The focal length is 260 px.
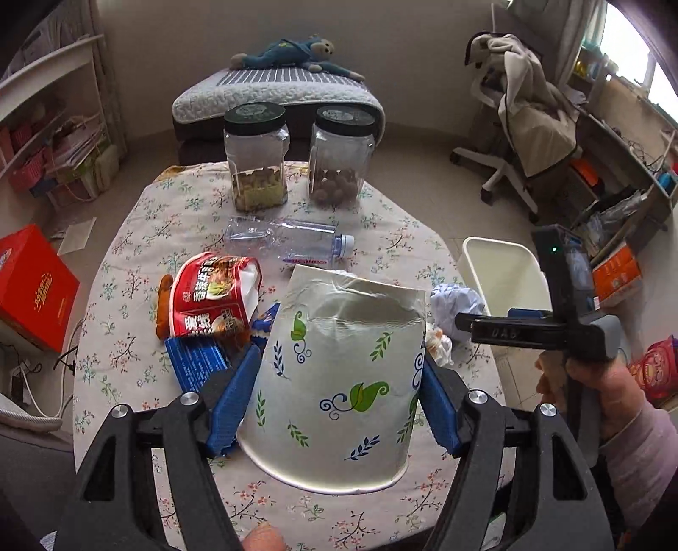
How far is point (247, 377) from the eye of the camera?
97 mm

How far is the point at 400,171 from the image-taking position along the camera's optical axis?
1029 mm

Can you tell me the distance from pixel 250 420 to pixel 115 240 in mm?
469

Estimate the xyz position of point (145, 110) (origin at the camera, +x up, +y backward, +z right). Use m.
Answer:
(0.812, -0.797, -0.900)

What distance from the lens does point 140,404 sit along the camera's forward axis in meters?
0.224

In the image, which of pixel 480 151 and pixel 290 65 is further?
pixel 480 151

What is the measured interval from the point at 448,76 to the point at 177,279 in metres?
1.462

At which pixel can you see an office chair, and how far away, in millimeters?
(503, 168), 1025 millimeters

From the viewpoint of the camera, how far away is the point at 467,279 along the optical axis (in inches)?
16.27

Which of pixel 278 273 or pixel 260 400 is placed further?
pixel 278 273

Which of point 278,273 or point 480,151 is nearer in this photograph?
point 278,273

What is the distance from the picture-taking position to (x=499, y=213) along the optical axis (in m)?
0.998

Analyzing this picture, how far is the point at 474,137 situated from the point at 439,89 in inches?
14.94

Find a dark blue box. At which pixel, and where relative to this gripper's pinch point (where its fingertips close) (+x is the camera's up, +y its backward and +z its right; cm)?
(195, 365), offset (-5.1, -10.1, -14.1)

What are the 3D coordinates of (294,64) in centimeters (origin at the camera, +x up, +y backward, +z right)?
(74.4, -66.3, -13.4)

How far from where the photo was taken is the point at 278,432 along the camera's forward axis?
8.8 cm

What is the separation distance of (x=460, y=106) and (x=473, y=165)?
35.9cm

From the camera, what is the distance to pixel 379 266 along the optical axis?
384mm

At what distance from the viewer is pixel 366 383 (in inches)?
3.44

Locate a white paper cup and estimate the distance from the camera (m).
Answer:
(348, 339), 0.089 m
